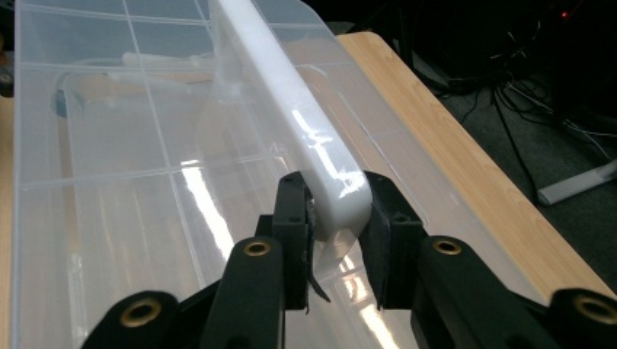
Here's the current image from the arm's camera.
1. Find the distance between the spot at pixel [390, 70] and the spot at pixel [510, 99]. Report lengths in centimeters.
Around 142.2 centimeters.
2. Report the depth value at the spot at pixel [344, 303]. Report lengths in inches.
Estimated at 11.6 inches.
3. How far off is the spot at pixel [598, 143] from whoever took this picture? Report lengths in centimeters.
The depth is 143.6 centimeters.
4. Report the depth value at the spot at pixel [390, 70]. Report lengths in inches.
It's 20.3 inches away.
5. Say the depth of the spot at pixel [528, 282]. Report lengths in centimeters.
It's about 33.7 centimeters away.
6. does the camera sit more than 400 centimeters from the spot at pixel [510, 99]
nope
